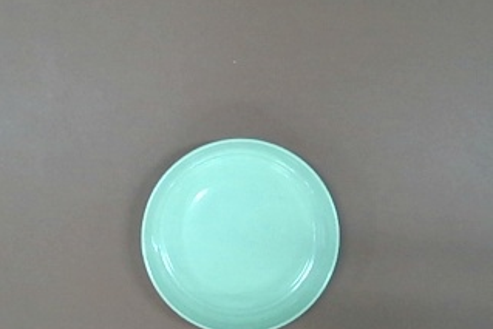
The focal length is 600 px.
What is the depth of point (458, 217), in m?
0.633
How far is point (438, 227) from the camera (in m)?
0.633
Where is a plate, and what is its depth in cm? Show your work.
Position in the image: (238, 224)
Edge pixels: (141, 237), (339, 237)
Size in the image = 339 - 141 = 198 px
Actual size ~ 20.0 cm
Depth = focal length * actual size / size in the image = 600 * 20.0 / 198 = 60.6 cm
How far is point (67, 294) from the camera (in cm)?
63.2
